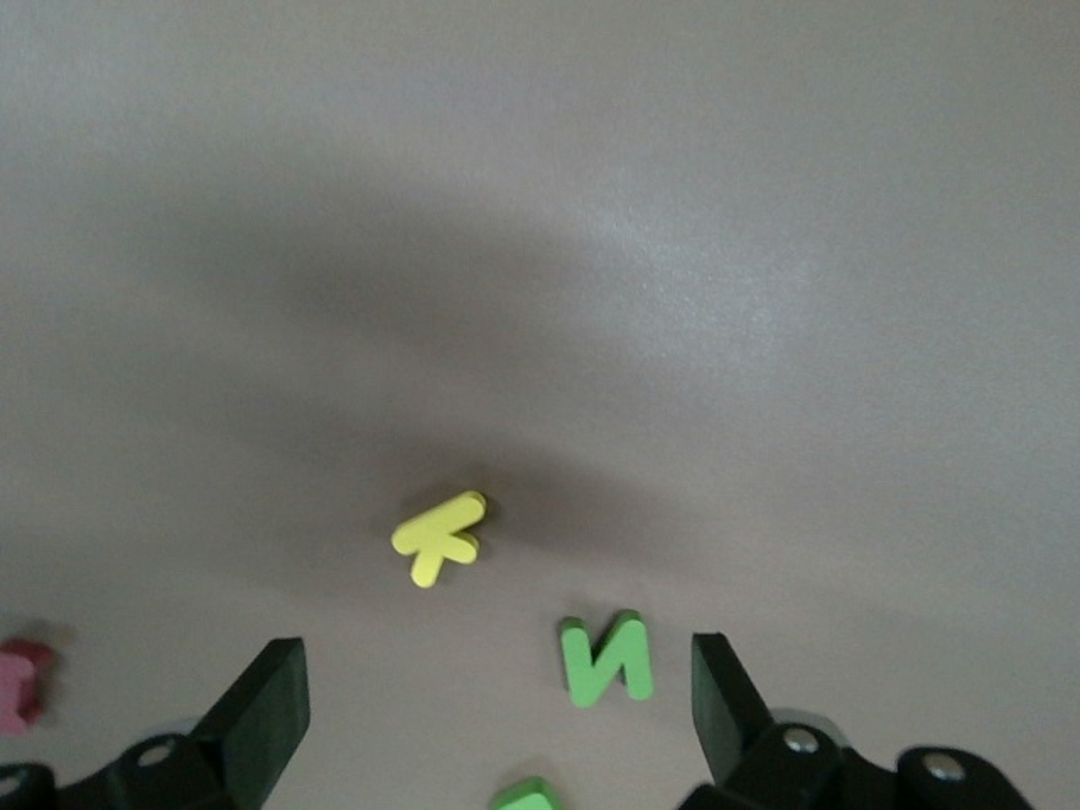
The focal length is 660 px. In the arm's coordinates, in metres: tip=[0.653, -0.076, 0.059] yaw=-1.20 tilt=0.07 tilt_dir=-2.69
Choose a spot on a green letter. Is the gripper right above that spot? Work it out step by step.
Green letter: pixel (625, 648)
Going straight down, the gripper lands at: (509, 546)
Gap right in the picture ≈ 0.040 m
Gap up in the picture ≈ -0.035 m
Picture right, in the arm's axes = (cos(yaw), sin(yaw)) = (cos(-1.20), sin(-1.20)) = (0.362, -0.932)
Picture up, in the arm's axes = (-sin(yaw), cos(yaw)) = (0.932, 0.362)
Move = gap right × picture right + gap up × picture up = 0.040 × (0.362, -0.932) + (-0.035) × (0.932, 0.362) = (-0.018, -0.050) m
Target = tip + move = (0.653, -0.076) + (-0.018, -0.050) = (0.635, -0.126) m
Distance to move = √((-0.018)² + (-0.050)²) = 0.053 m
Lined up (within 0.02 m)? 0.053 ≥ 0.02, so no
